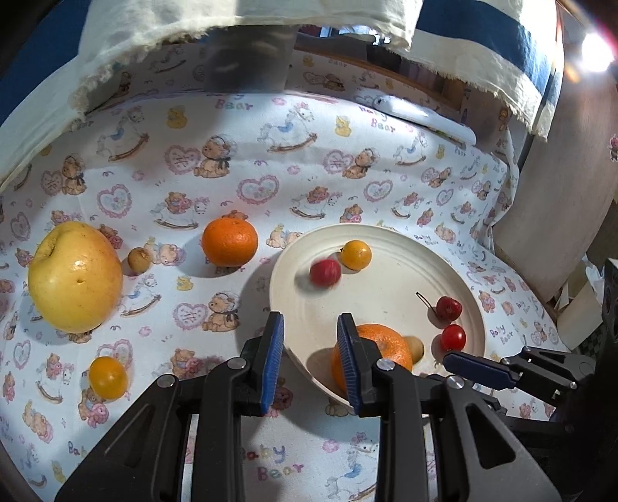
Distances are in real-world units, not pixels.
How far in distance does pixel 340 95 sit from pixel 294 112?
0.405 feet

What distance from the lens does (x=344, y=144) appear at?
187mm

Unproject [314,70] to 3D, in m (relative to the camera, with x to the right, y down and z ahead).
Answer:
(0.009, -0.239, 0.233)

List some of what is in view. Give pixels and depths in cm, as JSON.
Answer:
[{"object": "yellow tomato", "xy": [355, 254], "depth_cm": 21.3}, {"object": "blurred small red fruit", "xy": [325, 272], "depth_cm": 19.4}, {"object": "desk", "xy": [270, 162], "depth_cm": 18.1}]

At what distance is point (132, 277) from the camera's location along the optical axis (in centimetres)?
17.5

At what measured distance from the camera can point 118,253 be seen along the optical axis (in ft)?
0.577

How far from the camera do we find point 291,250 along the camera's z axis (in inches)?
7.90

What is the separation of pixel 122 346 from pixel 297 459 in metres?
0.145

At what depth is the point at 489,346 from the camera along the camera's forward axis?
18.0 cm

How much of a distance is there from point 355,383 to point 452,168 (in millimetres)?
289

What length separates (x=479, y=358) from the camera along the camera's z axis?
12.1 centimetres

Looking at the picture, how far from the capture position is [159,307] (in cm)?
16.2

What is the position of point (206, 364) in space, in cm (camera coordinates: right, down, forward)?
(-6.9, 7.2, 13.9)

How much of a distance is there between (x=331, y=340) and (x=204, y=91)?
8.76 inches

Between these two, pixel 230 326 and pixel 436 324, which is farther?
pixel 436 324

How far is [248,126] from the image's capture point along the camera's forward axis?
0.498 feet

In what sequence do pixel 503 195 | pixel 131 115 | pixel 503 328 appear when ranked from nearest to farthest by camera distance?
pixel 131 115, pixel 503 328, pixel 503 195
